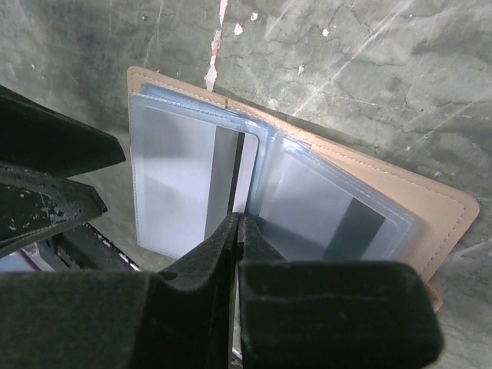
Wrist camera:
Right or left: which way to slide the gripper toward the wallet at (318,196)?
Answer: right
